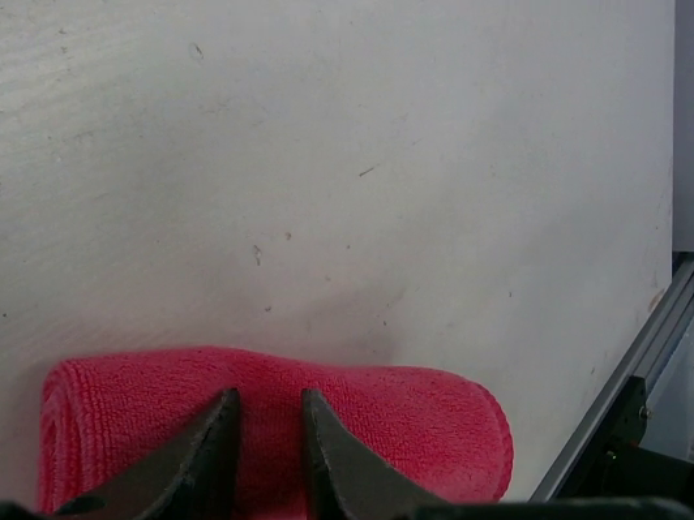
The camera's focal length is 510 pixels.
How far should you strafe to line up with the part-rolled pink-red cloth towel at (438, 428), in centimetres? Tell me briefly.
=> Best guess: 5.4 cm to the right.
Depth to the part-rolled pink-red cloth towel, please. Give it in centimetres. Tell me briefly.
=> Roughly 16.7 cm.
